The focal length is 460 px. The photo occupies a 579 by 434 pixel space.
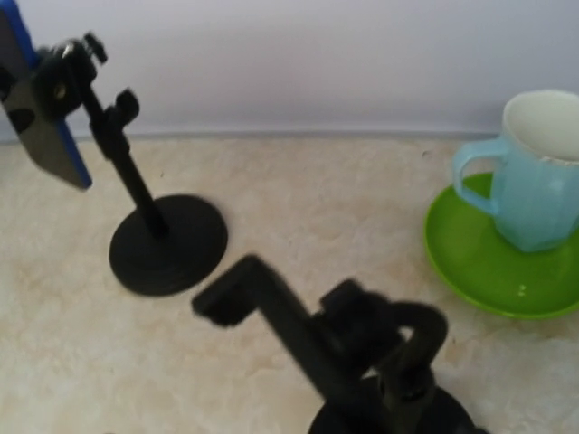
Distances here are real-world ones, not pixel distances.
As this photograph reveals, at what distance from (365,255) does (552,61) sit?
27.1 centimetres

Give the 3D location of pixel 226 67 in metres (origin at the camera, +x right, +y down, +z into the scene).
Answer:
(-0.064, -0.164, 0.489)

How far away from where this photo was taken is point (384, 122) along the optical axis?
1.656ft

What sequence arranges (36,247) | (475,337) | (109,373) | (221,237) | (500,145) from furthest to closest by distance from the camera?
(36,247)
(221,237)
(109,373)
(475,337)
(500,145)

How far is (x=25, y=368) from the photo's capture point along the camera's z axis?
356 mm

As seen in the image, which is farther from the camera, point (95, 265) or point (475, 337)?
point (95, 265)

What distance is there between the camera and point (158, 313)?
37.6 cm

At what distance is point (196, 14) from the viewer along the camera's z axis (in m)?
0.45

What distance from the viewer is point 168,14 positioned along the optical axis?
0.45 meters

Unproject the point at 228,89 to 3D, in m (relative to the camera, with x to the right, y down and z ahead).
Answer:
(-0.064, -0.145, 0.513)

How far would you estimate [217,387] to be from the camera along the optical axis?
325mm

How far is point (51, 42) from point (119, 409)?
42.7 centimetres

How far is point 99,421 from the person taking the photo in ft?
1.04

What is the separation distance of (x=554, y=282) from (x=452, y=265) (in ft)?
0.27

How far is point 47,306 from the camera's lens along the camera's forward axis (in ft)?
1.30

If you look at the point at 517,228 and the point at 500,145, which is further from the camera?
the point at 517,228

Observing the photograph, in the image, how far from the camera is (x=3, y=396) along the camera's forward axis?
340 mm

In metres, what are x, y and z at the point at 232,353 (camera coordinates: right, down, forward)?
(-0.040, 0.103, 0.342)

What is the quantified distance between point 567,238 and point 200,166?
0.36 metres

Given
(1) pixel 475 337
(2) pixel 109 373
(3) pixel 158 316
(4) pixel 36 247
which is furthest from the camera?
(4) pixel 36 247

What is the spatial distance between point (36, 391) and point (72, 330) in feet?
0.20

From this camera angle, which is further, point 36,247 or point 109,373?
point 36,247

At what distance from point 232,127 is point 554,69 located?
364mm
